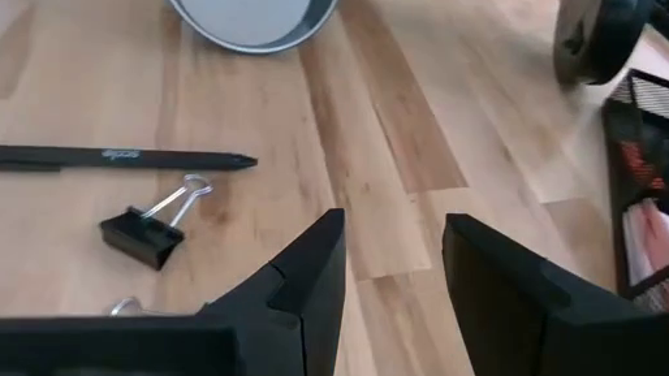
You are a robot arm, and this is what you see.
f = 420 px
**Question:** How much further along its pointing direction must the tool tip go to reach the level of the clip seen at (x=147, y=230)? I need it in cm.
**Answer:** about 7.9 centimeters

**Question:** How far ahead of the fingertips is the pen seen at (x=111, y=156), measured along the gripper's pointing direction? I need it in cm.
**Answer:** about 11.5 centimeters

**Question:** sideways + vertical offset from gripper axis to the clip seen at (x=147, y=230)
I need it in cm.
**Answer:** 11.2 centimeters to the left and 5.1 centimeters down

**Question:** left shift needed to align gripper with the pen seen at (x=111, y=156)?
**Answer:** yes

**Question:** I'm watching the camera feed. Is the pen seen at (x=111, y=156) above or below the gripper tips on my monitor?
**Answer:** above

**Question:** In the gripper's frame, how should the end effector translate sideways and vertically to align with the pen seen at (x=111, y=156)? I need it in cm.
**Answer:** 14.5 centimeters to the left and 2.7 centimeters down

